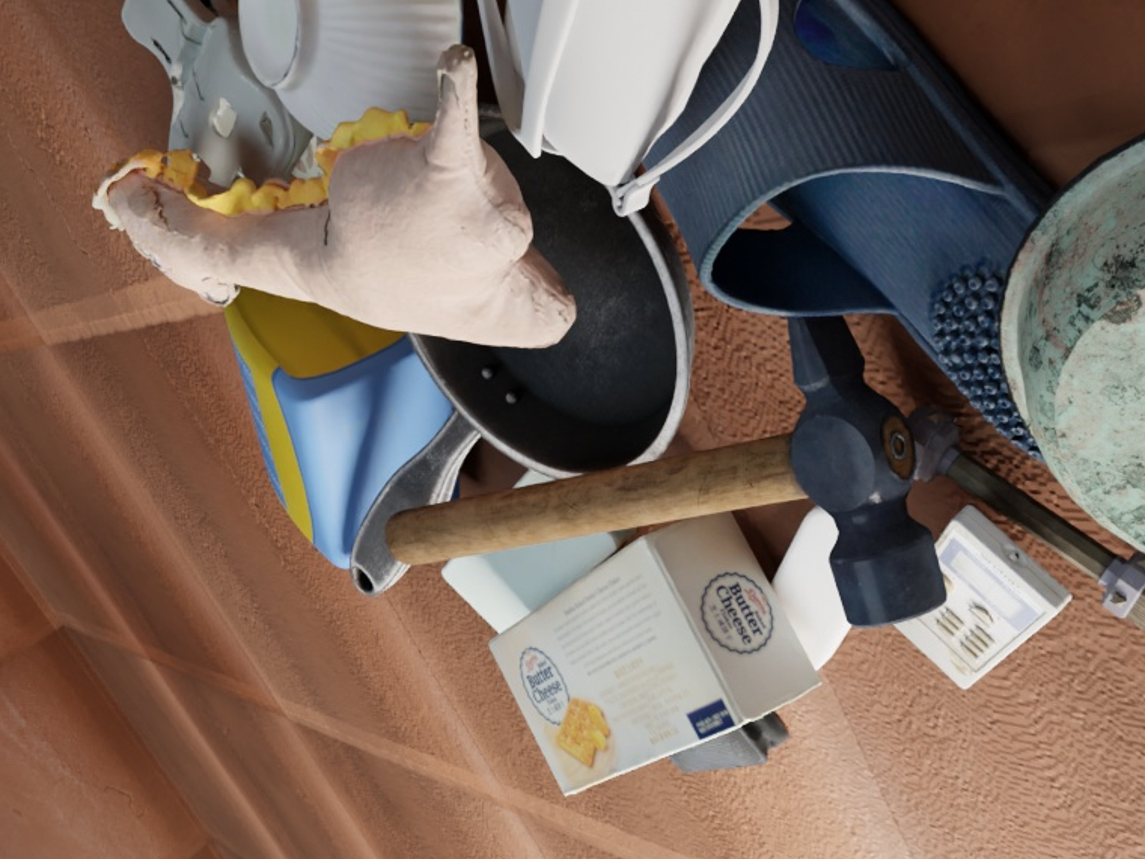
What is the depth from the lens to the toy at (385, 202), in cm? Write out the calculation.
Edge pixels: (92, 208), (529, 211)
Actual size across the view ≈ 19.2 cm
Size in pixels = √((529 − 92)² + (211 − 208)²) = 437 px
Focal length ≈ 1380 px
Distance from the camera = focal length × actual size / size in pixels = 1380 × 19.2 / 437 = 60.6 cm
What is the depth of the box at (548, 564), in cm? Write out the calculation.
Edge pixels: (550, 478), (454, 591)
Actual size across the view ≈ 8.8 cm
Size in pixels = √((550 − 454)² + (591 − 478)²) = 148 px
Distance from the camera = focal length × actual size / size in pixels = 1380 × 8.8 / 148 = 82.1 cm
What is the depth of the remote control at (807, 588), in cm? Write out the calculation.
Edge pixels: (800, 523), (820, 668)
Actual size across the view ≈ 7.1 cm
Size in pixels = √((820 − 800)² + (668 − 523)²) = 146 px
Distance from the camera = focal length × actual size / size in pixels = 1380 × 7.1 / 146 = 67.1 cm
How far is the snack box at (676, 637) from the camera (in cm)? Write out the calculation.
Edge pixels: (525, 718), (774, 590)
Actual size across the view ≈ 15.2 cm
Size in pixels = √((774 − 525)² + (718 − 590)²) = 280 px
Distance from the camera = focal length × actual size / size in pixels = 1380 × 15.2 / 280 = 74.9 cm
